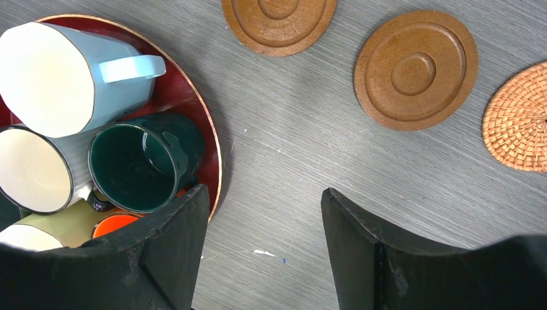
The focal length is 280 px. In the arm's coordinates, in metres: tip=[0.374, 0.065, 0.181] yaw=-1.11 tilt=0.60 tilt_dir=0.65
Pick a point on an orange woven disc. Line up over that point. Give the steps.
Orange woven disc: pixel (515, 115)
Where the gripper would land: (286, 132)
Gap right in the image ~ 0.220 m
Gap up in the image ~ 0.026 m
Image right, in the arm's axes = (cos(yaw), sin(yaw)) = (cos(-1.11), sin(-1.11)) = (0.445, -0.896)
Image up, in the arm's axes = (-sin(yaw), cos(yaw)) = (0.896, 0.445)
Move = gap right * image right + gap up * image up = 0.220 * (0.445, -0.896) + 0.026 * (0.896, 0.445) = (0.121, -0.186) m
New position = tip + move = (0.374, 0.065) + (0.121, -0.186) = (0.495, -0.121) m
Length of the move = sqrt(0.121**2 + (-0.186)**2) = 0.222 m
Lined up already (within 0.02 m)? 0.222 >= 0.02, so no
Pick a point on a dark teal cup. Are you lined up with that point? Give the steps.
Dark teal cup: pixel (147, 148)
Where the gripper would land: (286, 132)
Gap right in the image ~ -0.156 m
Gap up in the image ~ -0.020 m
Image right, in the arm's axes = (cos(yaw), sin(yaw)) = (cos(-1.11), sin(-1.11)) = (0.445, -0.896)
Image up, in the arm's axes = (-sin(yaw), cos(yaw)) = (0.896, 0.445)
Move = gap right * image right + gap up * image up = -0.156 * (0.445, -0.896) + (-0.020) * (0.896, 0.445) = (-0.087, 0.131) m
New position = tip + move = (0.374, 0.065) + (-0.087, 0.131) = (0.287, 0.196) m
Length of the move = sqrt((-0.087)**2 + 0.131**2) = 0.157 m
Lined up (within 0.02 m)? 0.157 >= 0.02, so no
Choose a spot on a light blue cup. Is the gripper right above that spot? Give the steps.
Light blue cup: pixel (77, 75)
Where the gripper would land: (286, 132)
Gap right in the image ~ -0.146 m
Gap up in the image ~ 0.060 m
Image right, in the arm's axes = (cos(yaw), sin(yaw)) = (cos(-1.11), sin(-1.11)) = (0.445, -0.896)
Image up, in the arm's axes = (-sin(yaw), cos(yaw)) = (0.896, 0.445)
Move = gap right * image right + gap up * image up = -0.146 * (0.445, -0.896) + 0.060 * (0.896, 0.445) = (-0.011, 0.158) m
New position = tip + move = (0.374, 0.065) + (-0.011, 0.158) = (0.363, 0.223) m
Length of the move = sqrt((-0.011)**2 + 0.158**2) = 0.158 m
Lined up (within 0.02 m)? 0.158 >= 0.02, so no
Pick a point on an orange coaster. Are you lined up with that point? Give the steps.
Orange coaster: pixel (278, 26)
Where the gripper would land: (286, 132)
Gap right in the image ~ -0.008 m
Gap up in the image ~ 0.107 m
Image right, in the arm's axes = (cos(yaw), sin(yaw)) = (cos(-1.11), sin(-1.11)) = (0.445, -0.896)
Image up, in the arm's axes = (-sin(yaw), cos(yaw)) = (0.896, 0.445)
Move = gap right * image right + gap up * image up = -0.008 * (0.445, -0.896) + 0.107 * (0.896, 0.445) = (0.092, 0.055) m
New position = tip + move = (0.374, 0.065) + (0.092, 0.055) = (0.466, 0.120) m
Length of the move = sqrt(0.092**2 + 0.055**2) = 0.107 m
Lined up (within 0.02 m)? 0.107 >= 0.02, so no
